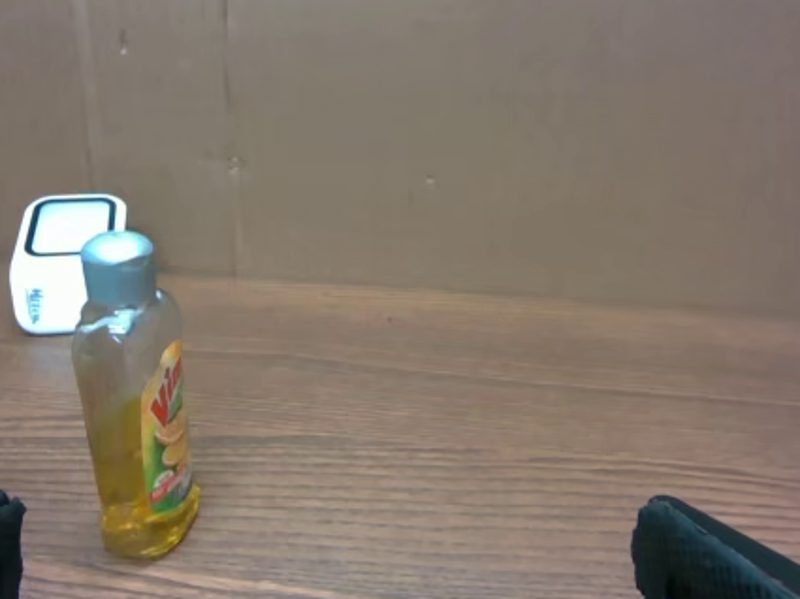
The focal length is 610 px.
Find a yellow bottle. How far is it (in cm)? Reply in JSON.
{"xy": [128, 330], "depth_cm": 27.0}
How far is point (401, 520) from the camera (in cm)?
34.3
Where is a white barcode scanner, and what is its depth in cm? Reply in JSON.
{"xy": [66, 219], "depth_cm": 54.7}
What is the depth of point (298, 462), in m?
0.385
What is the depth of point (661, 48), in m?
0.514
